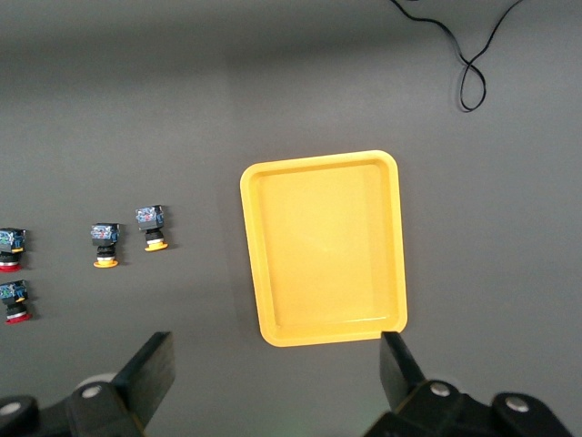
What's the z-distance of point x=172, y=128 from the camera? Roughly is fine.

Approximately 62 cm.

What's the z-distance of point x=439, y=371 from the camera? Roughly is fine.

Approximately 67 cm.

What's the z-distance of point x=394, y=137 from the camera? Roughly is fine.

Approximately 60 cm.

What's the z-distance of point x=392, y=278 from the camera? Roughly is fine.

Approximately 64 cm.

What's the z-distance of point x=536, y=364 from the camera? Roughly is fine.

Approximately 66 cm.

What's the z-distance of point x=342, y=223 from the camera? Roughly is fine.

Approximately 63 cm.

